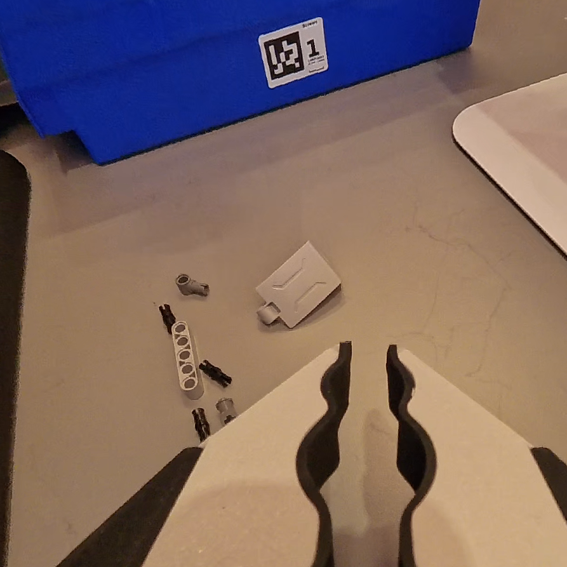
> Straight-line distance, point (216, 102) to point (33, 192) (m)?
0.121m
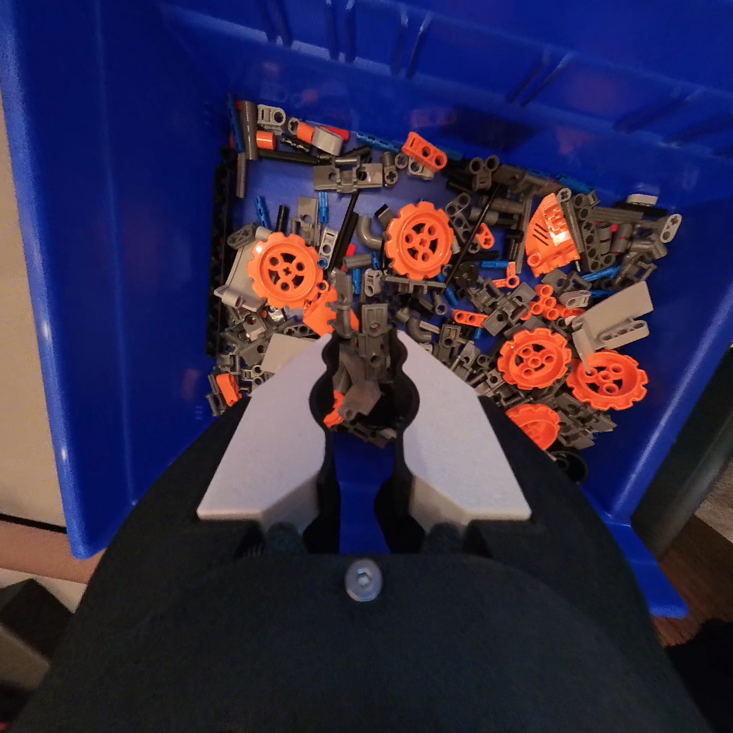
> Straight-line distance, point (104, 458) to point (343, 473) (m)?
0.116m
